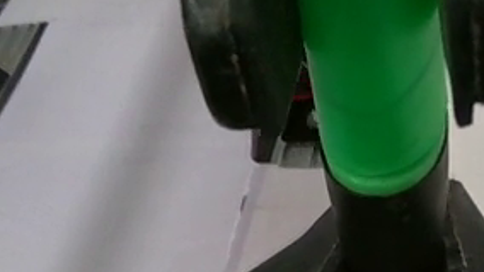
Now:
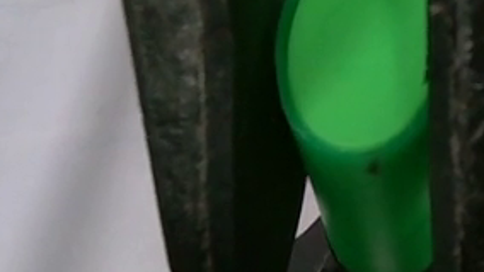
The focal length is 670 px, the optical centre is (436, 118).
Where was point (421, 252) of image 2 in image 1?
on the gripper
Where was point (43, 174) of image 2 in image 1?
[89, 182]
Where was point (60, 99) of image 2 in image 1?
[109, 114]
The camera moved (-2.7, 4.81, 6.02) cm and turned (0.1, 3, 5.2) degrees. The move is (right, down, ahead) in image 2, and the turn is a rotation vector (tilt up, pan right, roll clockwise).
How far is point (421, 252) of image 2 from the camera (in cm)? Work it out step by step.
Match in image 1: it moves with the camera, so can't triangulate
Depth by eye ≈ 7.9 cm
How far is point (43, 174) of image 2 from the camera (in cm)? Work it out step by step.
Match in image 1: (89, 182)
Lens distortion: too large to triangulate
Depth by eye ≈ 58.1 cm
